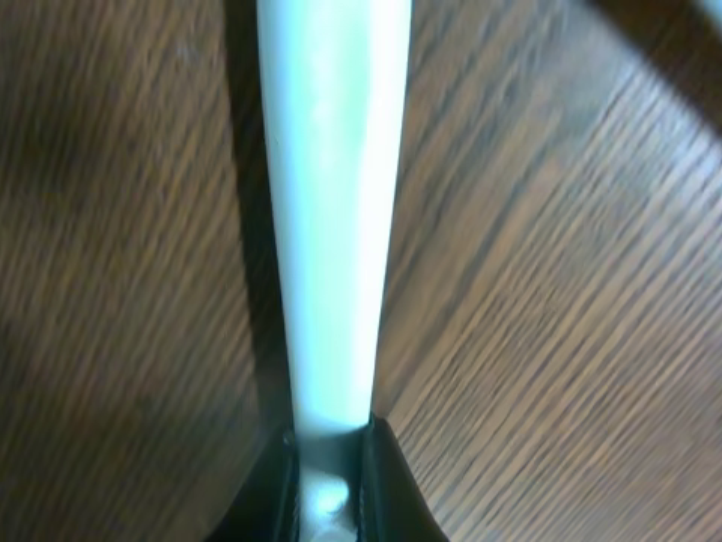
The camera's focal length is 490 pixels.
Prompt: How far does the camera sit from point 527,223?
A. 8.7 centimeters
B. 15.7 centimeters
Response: A

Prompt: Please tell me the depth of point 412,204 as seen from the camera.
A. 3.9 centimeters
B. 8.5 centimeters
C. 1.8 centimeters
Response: B

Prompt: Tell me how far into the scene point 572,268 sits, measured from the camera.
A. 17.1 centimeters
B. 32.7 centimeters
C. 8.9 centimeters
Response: C

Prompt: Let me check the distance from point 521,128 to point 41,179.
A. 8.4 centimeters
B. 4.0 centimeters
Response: A

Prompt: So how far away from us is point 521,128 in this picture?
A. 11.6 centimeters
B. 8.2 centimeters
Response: B

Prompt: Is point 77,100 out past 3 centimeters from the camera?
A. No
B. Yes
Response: B

